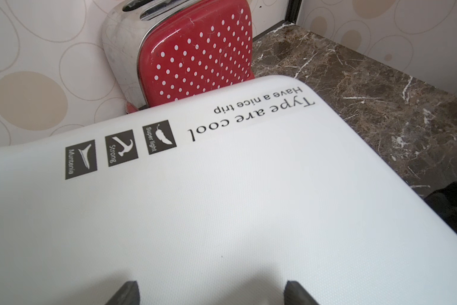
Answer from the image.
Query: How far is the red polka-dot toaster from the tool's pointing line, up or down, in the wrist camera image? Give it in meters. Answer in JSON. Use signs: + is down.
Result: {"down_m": -0.117}
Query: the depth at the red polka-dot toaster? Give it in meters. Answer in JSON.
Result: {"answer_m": 0.301}
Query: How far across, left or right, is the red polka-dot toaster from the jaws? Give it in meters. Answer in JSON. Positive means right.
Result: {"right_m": -0.052}
